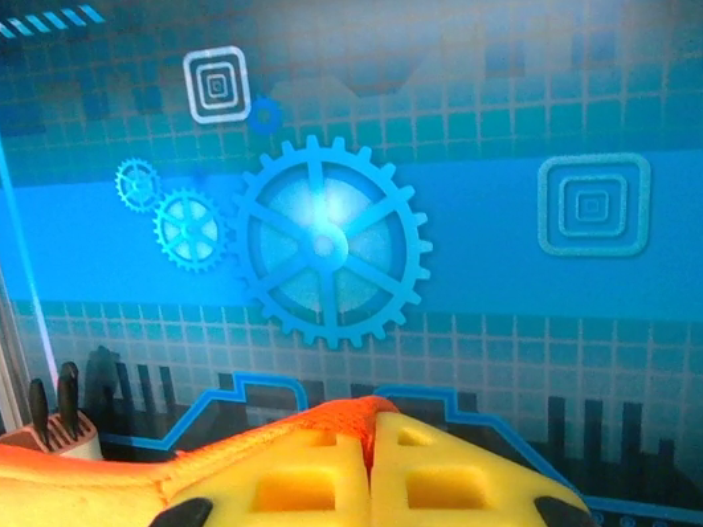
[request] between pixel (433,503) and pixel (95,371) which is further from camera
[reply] pixel (95,371)
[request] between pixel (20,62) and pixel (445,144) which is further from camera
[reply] pixel (20,62)
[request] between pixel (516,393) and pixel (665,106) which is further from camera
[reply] pixel (516,393)
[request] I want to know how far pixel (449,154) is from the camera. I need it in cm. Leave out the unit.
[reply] 60.2
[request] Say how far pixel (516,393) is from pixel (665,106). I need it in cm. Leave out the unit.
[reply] 37.1
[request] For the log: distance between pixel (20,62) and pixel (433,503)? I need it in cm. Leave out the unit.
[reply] 90.3
